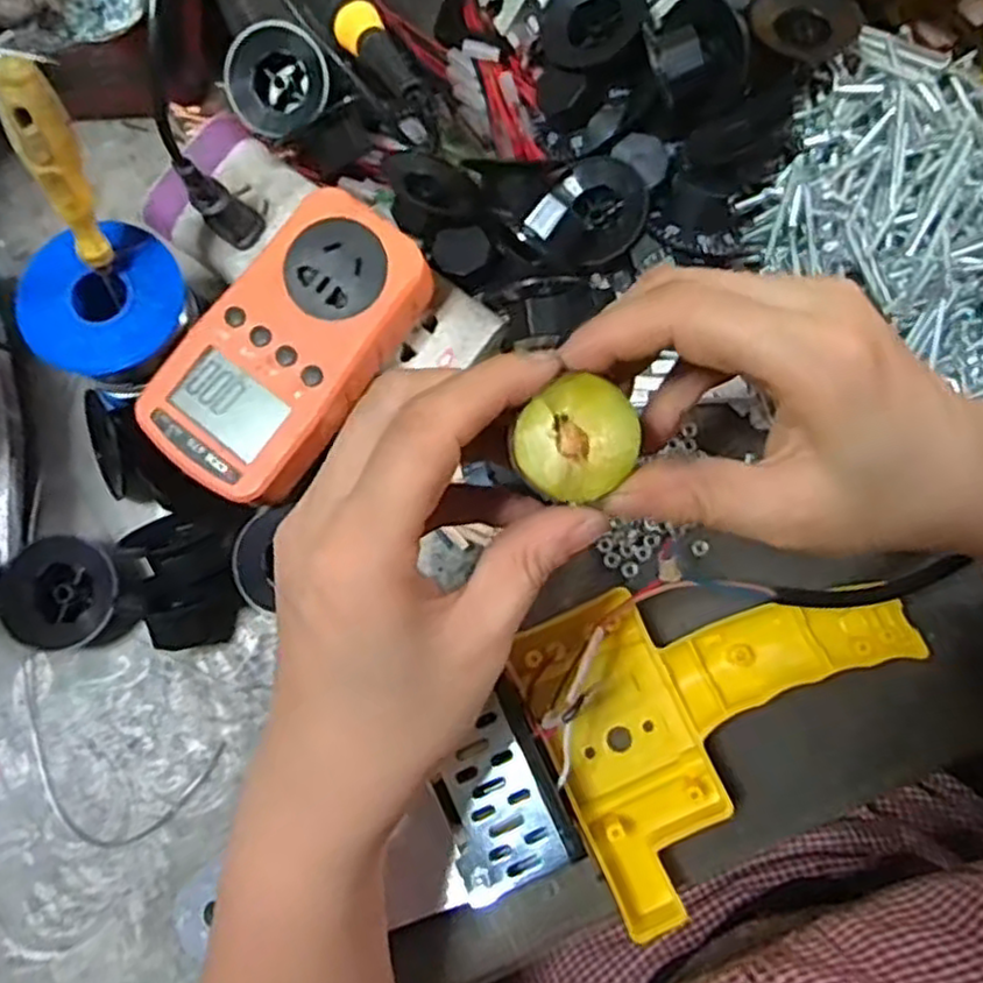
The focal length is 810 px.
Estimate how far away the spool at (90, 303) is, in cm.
34.7
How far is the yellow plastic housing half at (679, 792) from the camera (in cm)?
33.6
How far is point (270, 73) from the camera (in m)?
0.391
